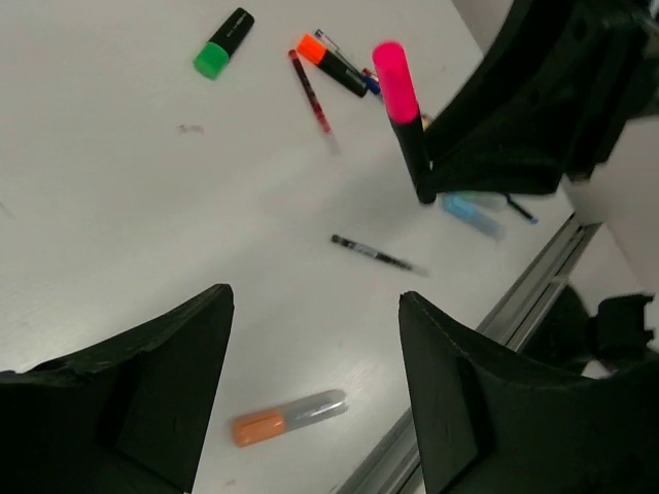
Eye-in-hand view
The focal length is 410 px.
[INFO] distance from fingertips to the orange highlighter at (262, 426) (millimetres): 261
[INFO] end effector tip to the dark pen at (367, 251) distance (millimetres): 331
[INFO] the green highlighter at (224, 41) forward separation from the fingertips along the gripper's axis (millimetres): 372
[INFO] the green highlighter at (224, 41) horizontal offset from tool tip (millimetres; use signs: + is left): 111
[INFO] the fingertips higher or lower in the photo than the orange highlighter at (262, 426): higher
